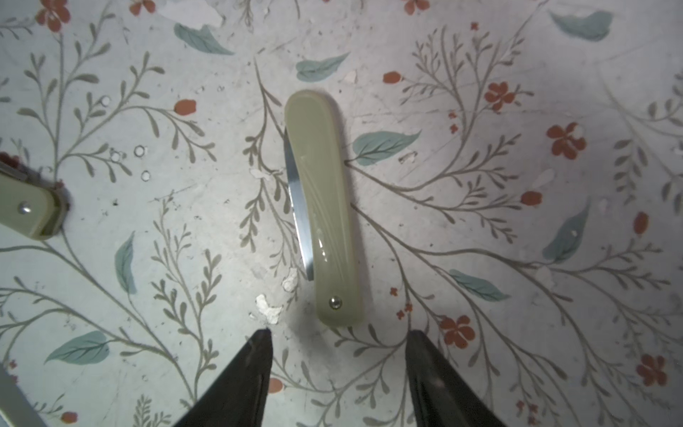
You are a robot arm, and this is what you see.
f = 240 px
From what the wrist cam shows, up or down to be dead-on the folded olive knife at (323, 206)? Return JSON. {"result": "up"}
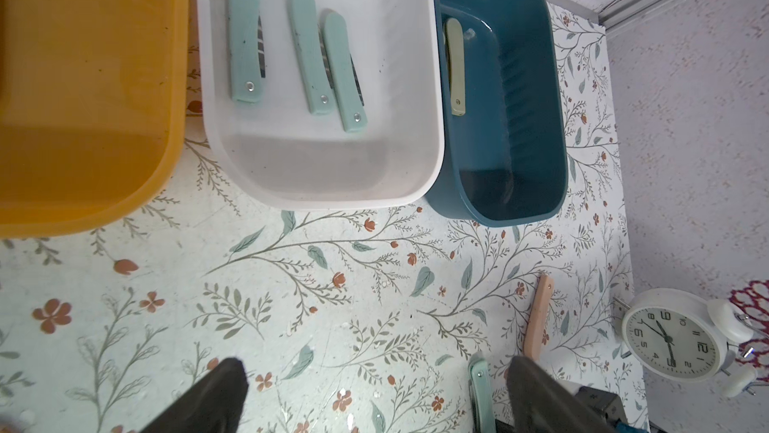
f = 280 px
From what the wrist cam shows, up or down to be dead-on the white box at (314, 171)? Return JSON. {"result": "up"}
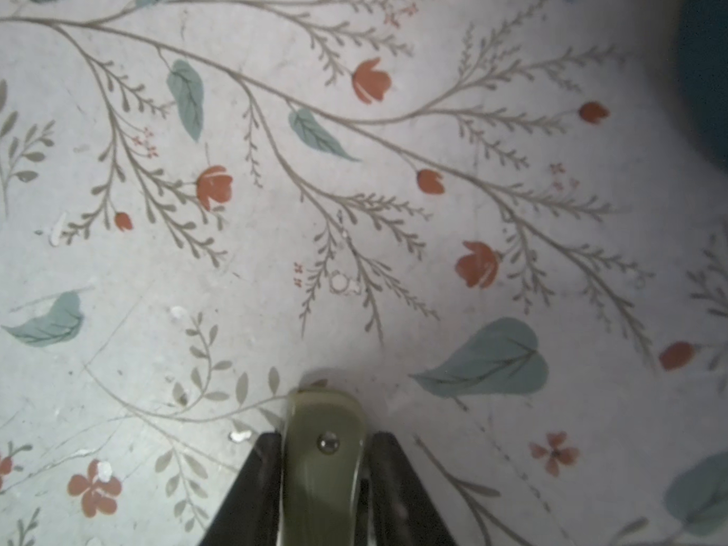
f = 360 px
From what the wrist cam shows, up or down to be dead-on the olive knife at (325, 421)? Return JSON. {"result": "up"}
